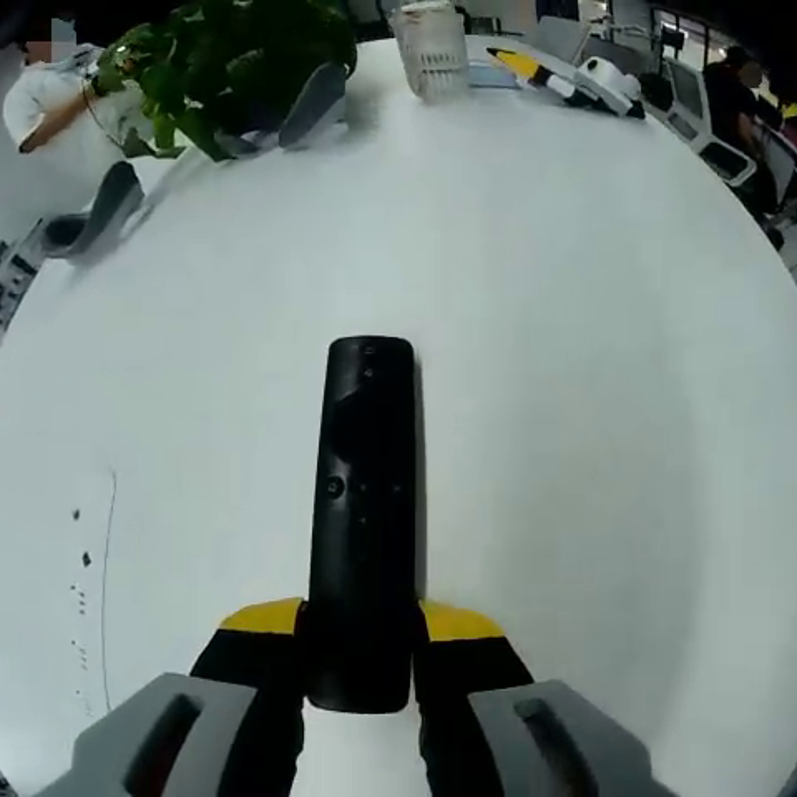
<question>How wide is the black remote control from the gripper's point of view, in inches?</question>
<answer>Approx. 1.4 in</answer>
